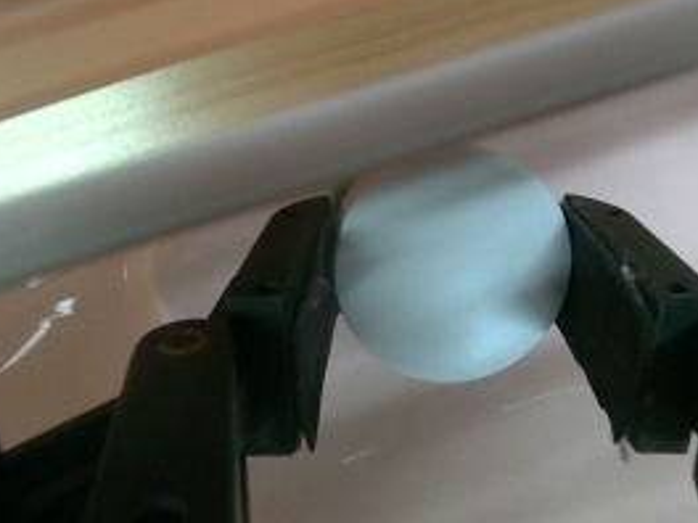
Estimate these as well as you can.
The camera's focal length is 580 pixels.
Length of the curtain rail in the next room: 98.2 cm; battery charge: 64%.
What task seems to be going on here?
Gripping a pale round object
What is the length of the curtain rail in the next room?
The curtain rail in the next room is 98.2 cm long.
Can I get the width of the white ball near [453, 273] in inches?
1.5 in
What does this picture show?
A close-up of two dark gripper fingers on either side of a pale bluish-white round object, with a light grey edge and a wood-grained surface above it.
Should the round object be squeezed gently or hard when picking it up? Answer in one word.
Gently
